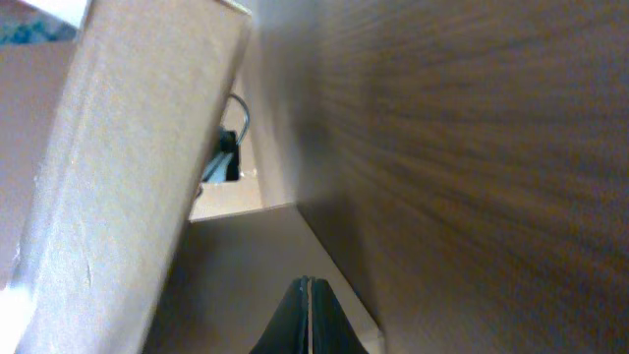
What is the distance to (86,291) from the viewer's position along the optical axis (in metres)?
0.109

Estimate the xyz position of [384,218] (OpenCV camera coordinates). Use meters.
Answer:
(0.026, 0.015, 0.113)

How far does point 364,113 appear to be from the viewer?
0.116 metres

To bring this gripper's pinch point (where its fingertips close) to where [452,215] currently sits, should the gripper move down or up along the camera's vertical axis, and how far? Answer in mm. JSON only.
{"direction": "up", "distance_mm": 25}

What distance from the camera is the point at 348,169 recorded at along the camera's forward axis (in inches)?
5.62

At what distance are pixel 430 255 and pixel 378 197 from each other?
33 millimetres

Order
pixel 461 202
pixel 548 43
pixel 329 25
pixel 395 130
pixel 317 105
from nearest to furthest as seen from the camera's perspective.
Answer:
pixel 548 43 → pixel 461 202 → pixel 395 130 → pixel 329 25 → pixel 317 105

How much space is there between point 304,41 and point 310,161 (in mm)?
76

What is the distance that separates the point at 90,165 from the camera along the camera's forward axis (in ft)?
0.321

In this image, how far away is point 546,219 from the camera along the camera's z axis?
0.051 metres

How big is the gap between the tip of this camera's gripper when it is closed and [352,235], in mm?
63

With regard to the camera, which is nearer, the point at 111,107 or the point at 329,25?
the point at 111,107

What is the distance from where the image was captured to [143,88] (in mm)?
95

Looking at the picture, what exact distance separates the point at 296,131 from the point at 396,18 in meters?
0.167

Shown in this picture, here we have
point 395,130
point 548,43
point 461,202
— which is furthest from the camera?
point 395,130

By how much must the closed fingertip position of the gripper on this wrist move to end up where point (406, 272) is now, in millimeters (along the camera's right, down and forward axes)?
(31, -3, 9)

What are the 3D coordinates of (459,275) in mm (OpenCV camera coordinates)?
(36, 24, 76)

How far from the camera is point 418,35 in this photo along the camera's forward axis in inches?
2.99

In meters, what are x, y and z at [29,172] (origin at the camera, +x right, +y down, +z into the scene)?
(-0.750, -0.009, 0.841)

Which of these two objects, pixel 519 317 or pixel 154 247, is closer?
pixel 519 317

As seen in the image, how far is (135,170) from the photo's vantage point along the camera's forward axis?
101 millimetres

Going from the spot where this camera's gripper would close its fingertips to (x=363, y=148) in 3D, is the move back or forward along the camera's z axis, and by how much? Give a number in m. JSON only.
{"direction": "forward", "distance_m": 0.027}

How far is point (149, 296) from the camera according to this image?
11.0 centimetres

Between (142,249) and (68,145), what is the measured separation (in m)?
0.040

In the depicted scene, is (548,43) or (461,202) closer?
(548,43)
